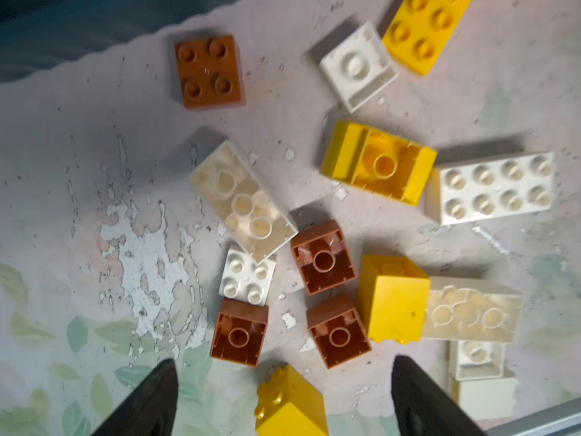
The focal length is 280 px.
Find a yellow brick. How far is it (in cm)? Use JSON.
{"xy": [290, 405], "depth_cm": 18.1}
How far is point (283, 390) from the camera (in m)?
0.191
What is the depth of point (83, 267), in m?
0.192
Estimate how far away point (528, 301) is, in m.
0.200
